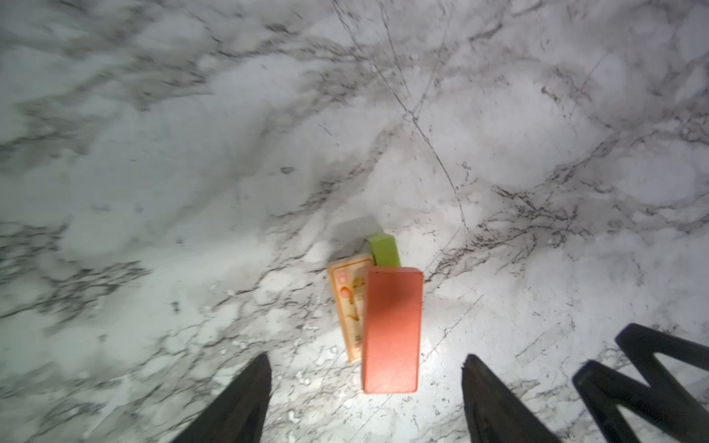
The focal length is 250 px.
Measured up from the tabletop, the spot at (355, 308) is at 3 cm.
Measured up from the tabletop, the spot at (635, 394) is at 10 cm.
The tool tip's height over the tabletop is 9 cm.
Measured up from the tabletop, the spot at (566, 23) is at 0 cm.
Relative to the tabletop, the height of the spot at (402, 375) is 6 cm.
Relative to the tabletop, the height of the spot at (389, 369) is 6 cm.
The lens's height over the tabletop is 18 cm.
